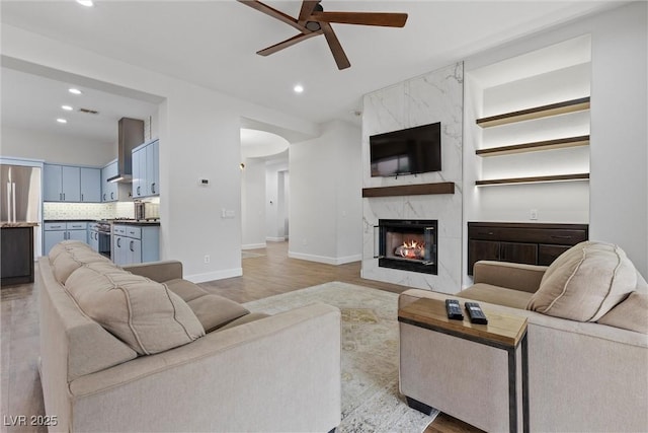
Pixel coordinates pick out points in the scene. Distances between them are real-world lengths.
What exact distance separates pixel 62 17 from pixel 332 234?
487 centimetres

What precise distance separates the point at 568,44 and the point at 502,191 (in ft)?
5.59

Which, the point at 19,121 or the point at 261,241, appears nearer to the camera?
the point at 19,121

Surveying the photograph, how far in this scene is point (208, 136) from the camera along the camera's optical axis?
15.0ft

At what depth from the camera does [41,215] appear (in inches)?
272

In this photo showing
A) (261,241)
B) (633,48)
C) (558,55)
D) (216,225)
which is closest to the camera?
(633,48)

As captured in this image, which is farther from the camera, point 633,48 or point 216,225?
point 216,225

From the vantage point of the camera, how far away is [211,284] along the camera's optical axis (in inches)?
172

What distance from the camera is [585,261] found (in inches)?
50.3

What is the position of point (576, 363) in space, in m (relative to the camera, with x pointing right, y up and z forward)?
(0.99, -0.57, 1.16)

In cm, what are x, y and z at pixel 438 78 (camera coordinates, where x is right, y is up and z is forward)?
(154, 185, 398)

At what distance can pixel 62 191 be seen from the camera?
7242mm

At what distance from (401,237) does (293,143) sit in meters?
3.71

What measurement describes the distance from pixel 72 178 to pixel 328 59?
741 centimetres

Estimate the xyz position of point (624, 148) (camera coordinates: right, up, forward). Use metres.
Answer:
(2.82, 0.64, 2.78)

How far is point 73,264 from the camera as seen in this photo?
1.31 metres

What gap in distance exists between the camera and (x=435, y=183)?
3.99 meters

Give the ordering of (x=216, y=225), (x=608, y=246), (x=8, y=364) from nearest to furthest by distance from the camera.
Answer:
(x=608, y=246) → (x=8, y=364) → (x=216, y=225)

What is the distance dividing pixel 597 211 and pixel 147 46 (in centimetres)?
508

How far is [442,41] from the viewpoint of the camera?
333cm

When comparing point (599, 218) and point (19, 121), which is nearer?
point (599, 218)

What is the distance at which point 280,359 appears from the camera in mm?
1037

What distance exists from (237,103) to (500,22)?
3.77 metres
